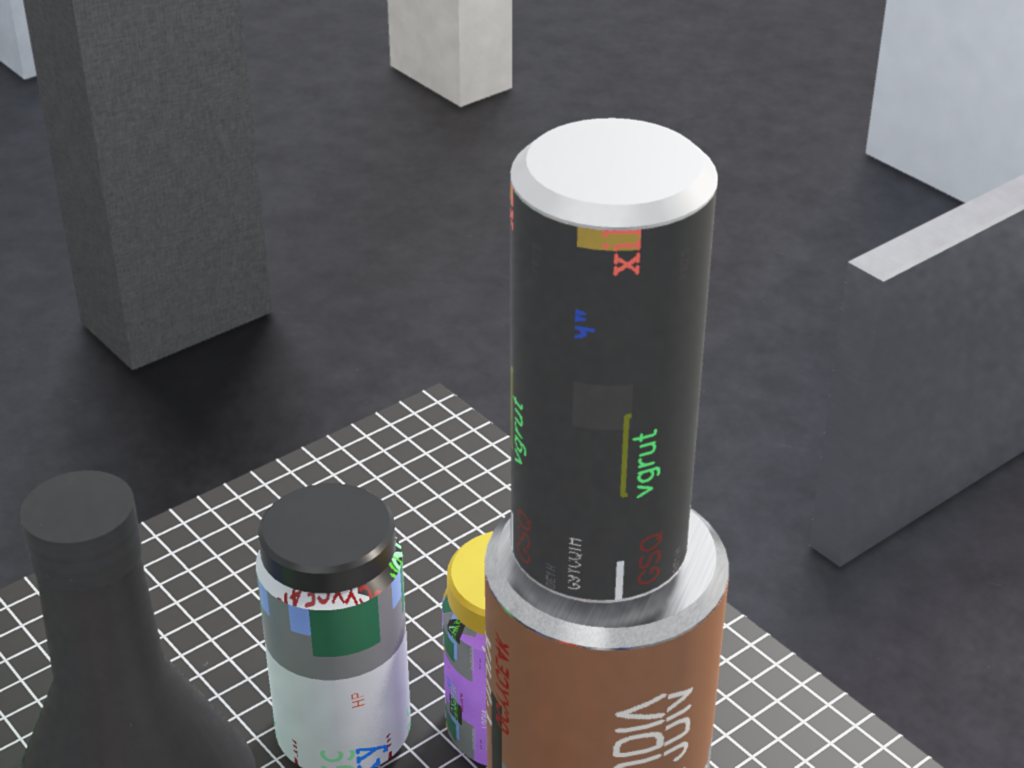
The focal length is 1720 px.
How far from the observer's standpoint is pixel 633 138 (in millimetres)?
448

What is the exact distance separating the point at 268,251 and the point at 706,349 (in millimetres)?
739

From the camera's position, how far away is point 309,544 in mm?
708

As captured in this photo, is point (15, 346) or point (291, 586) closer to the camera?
point (291, 586)

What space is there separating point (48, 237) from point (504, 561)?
244.4cm

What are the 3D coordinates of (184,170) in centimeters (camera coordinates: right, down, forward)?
(-45.9, -29.9, 240.6)

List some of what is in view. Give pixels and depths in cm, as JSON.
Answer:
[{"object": "can", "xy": [604, 666], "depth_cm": 49.5}]

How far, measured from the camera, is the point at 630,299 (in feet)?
1.419

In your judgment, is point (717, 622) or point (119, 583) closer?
point (119, 583)

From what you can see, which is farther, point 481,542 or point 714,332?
point 714,332

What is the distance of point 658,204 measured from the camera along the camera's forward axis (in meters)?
0.422

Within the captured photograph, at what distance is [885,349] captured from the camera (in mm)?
1989

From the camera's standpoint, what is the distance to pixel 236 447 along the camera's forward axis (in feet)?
7.787

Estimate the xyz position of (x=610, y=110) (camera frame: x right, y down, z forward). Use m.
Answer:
(0.183, -0.507, 3.180)

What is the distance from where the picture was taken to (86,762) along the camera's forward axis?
0.490 m

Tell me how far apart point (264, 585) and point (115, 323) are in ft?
6.064

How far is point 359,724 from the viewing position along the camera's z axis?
0.749 m

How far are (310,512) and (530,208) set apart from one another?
324mm
